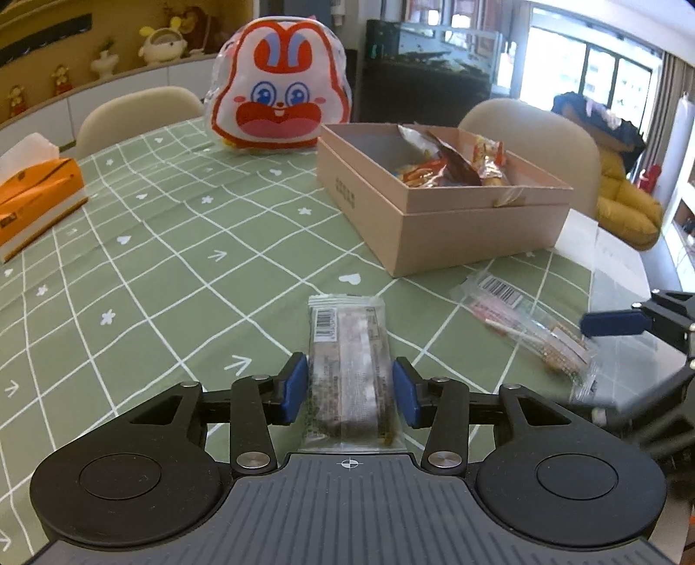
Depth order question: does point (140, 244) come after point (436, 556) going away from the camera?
yep
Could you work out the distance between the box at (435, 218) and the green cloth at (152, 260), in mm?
236 mm
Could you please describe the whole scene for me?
A black gripper with blue fingertips is positioned around a clear plastic packet on a table with a green, white-lined cover. Around it are an open pinkish box holding wrapped items, another clear packet, an orange tissue pack and a cartoon-faced plush-like item. Chairs, a yellow armchair and a bright window can be seen in the background.
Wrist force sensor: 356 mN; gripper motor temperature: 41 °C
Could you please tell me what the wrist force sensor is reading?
The wrist force sensor is reading 356 mN.
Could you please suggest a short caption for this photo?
Robot gripper reaching for a packaged item
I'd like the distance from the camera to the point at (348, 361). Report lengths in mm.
139 mm
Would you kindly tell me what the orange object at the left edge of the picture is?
A pack of tissues
